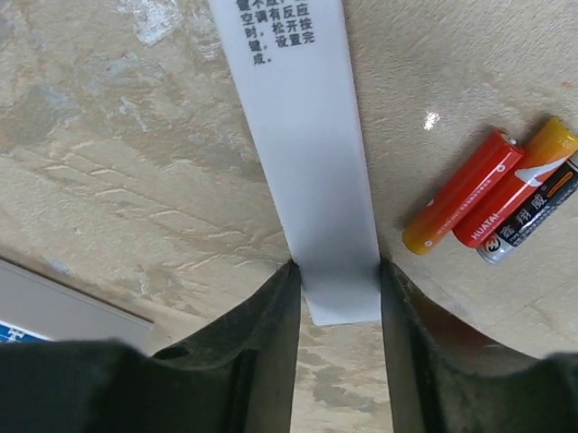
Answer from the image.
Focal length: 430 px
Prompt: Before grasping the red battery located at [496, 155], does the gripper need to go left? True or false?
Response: False

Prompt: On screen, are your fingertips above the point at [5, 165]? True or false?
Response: False

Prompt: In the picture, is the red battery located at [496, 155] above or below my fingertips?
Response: Above

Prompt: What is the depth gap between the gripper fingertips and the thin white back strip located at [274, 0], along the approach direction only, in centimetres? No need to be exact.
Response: 1 cm

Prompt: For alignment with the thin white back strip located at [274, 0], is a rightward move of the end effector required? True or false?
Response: False

